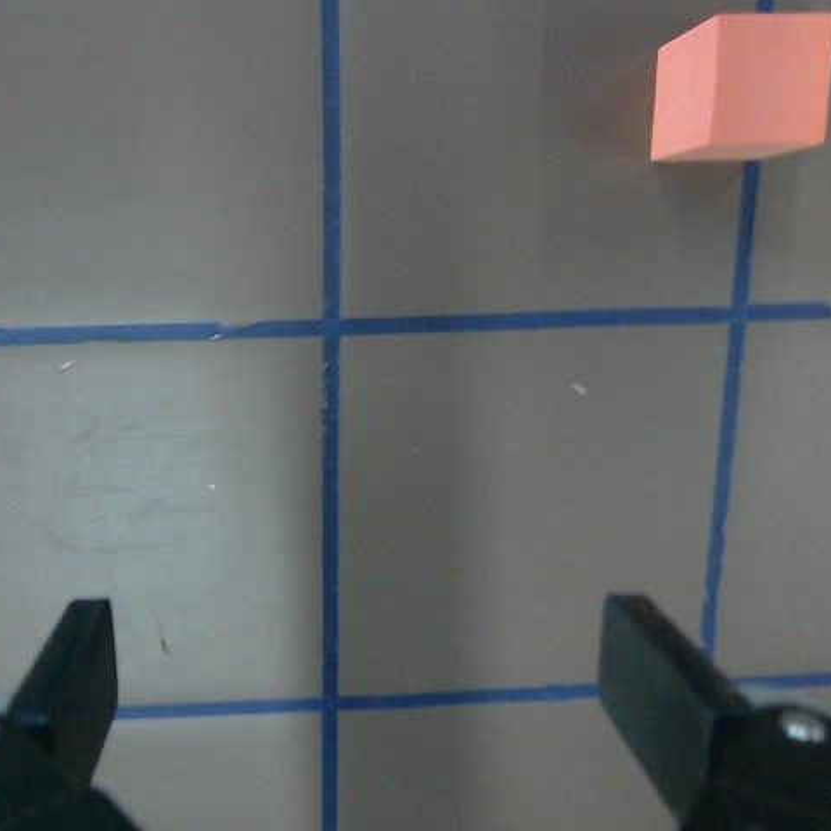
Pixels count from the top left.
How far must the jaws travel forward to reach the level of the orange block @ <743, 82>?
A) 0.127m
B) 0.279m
B

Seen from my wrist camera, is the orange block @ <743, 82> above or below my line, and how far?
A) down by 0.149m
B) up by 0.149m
B

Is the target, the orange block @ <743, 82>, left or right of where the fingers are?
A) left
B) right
B

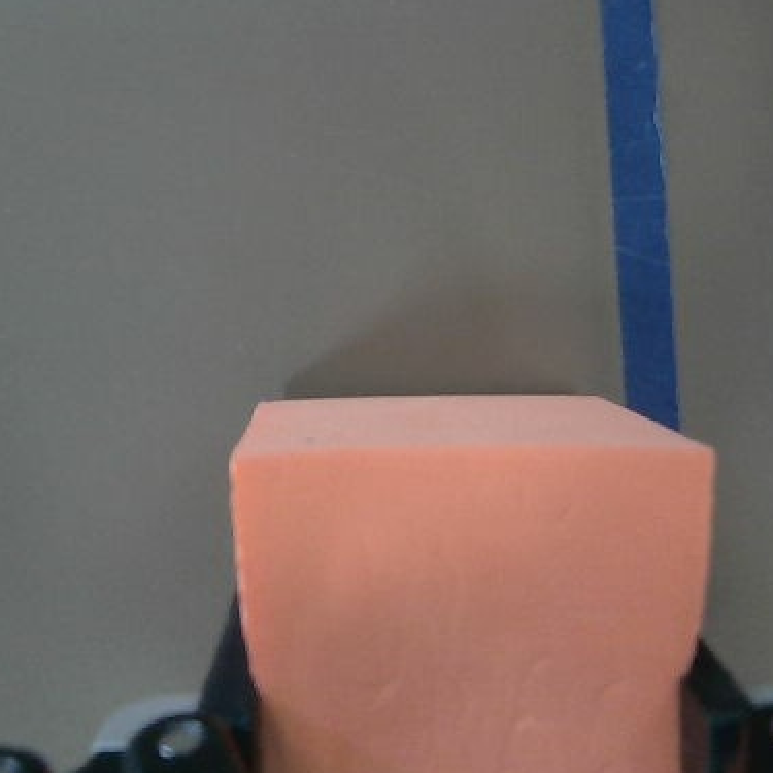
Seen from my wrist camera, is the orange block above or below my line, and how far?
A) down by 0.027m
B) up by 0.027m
B

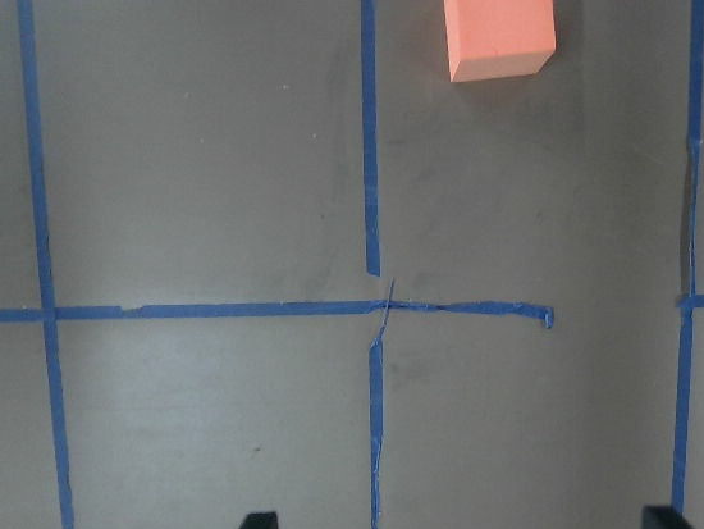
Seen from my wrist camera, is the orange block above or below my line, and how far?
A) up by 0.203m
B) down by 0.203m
A

